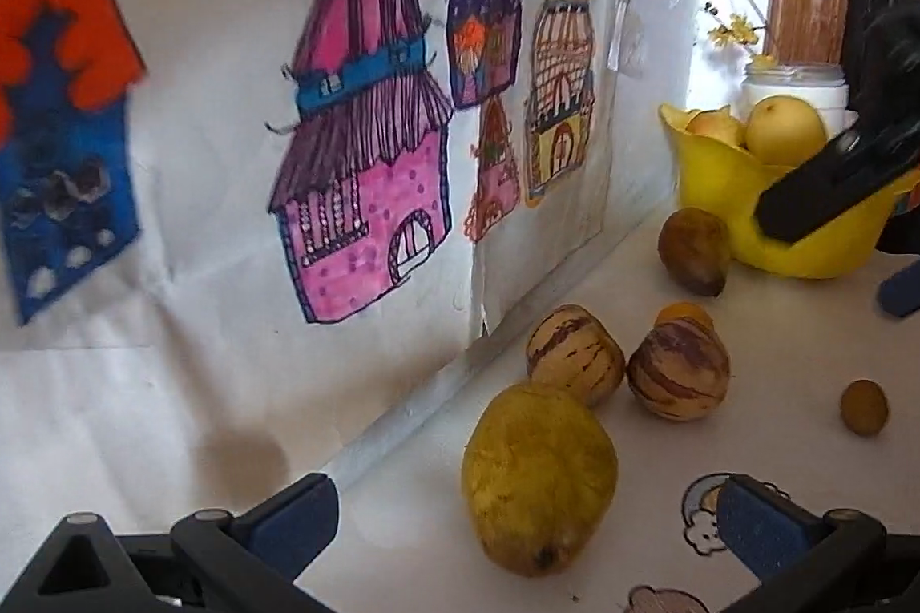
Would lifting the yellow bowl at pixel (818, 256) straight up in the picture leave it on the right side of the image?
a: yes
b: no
a: yes
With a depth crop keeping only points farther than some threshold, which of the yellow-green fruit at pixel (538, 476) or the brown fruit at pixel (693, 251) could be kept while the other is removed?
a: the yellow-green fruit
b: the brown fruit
b: the brown fruit
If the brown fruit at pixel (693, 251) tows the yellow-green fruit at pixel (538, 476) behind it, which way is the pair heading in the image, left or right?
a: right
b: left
a: right
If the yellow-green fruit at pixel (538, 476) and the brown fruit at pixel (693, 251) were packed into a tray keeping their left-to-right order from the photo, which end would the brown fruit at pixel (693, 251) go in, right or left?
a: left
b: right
b: right
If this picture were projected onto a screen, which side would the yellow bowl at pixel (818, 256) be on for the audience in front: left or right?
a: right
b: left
a: right
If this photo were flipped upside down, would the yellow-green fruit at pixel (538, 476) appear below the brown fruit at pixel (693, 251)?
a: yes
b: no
b: no
